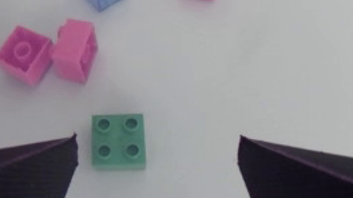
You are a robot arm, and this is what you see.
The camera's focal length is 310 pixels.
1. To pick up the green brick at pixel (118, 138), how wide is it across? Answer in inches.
The estimated width of the green brick at pixel (118, 138) is 1.2 in.
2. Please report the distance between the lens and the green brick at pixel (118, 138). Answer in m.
The camera is separated from the green brick at pixel (118, 138) by 0.174 m.
